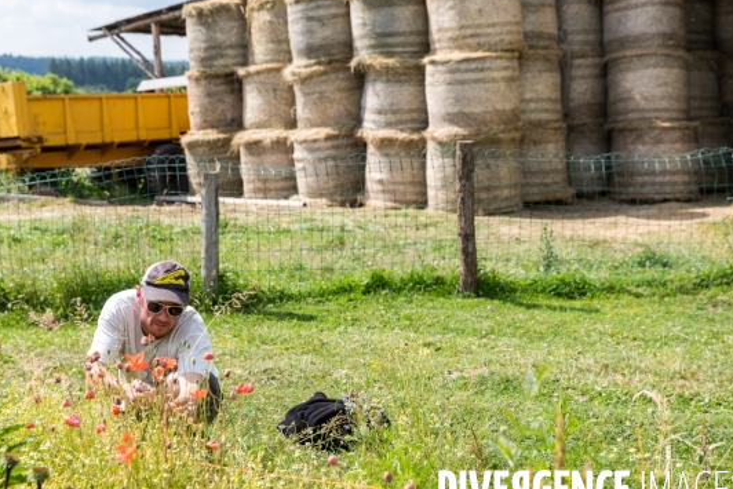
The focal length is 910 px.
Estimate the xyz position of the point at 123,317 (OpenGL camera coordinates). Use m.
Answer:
(-1.27, -0.38, -4.77)

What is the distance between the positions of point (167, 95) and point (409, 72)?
8.03 meters

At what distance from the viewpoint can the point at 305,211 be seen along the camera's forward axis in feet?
48.3

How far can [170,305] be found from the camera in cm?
459

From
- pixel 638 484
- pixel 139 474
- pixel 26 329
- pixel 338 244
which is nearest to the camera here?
pixel 139 474

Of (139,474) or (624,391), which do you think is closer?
(139,474)

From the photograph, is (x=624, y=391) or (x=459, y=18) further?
(x=459, y=18)

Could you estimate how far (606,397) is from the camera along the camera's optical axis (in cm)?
578

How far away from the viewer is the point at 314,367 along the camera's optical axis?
6703mm

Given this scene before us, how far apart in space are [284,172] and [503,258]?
6806 millimetres

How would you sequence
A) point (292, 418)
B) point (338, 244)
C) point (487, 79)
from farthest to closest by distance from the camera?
point (487, 79) > point (338, 244) > point (292, 418)

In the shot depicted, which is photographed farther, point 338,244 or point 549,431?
point 338,244

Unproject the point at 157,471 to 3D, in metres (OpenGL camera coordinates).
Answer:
(-0.71, -0.78, -3.13)

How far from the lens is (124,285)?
8711mm

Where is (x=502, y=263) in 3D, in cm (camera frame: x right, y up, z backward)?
(153, -22, -1026)

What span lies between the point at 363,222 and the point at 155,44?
45.0 ft

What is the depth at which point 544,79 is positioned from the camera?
596 inches

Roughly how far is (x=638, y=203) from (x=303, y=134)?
229 inches

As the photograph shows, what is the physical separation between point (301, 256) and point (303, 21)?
6929mm

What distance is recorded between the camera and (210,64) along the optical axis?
17.8 meters

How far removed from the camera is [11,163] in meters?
18.2

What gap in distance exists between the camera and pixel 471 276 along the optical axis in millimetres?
9102

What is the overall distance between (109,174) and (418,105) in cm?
955
